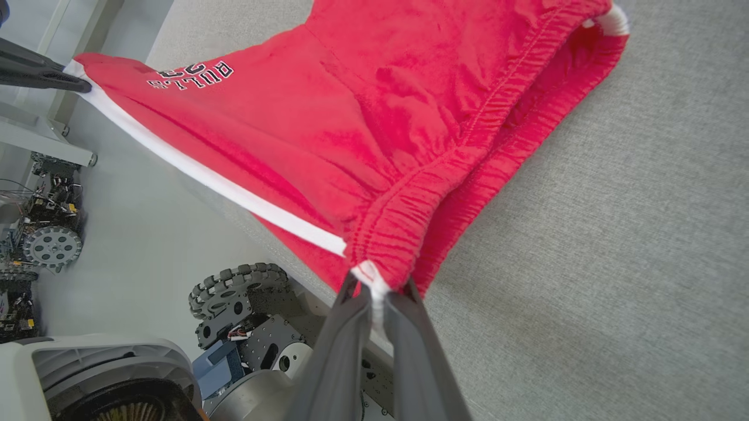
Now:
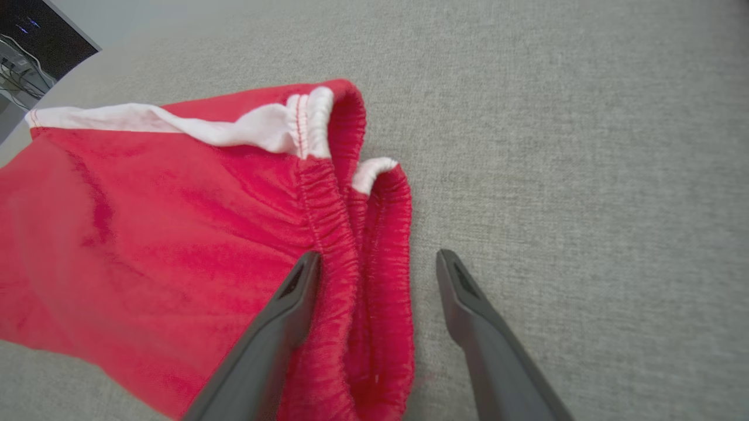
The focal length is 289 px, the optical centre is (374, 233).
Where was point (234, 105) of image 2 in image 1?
out of view
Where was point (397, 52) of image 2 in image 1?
out of view
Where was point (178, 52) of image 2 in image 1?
out of view
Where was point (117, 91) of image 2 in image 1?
out of view
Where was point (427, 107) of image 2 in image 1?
out of view
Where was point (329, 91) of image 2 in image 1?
out of view
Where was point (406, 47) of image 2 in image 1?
out of view
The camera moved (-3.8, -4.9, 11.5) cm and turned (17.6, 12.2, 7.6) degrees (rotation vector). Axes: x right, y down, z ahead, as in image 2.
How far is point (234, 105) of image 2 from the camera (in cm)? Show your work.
In image 1: out of view, so can't triangulate
Depth by eye ≈ 13.6 cm
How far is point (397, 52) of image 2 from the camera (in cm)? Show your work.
In image 1: out of view, so can't triangulate
Depth by eye ≈ 17.3 cm
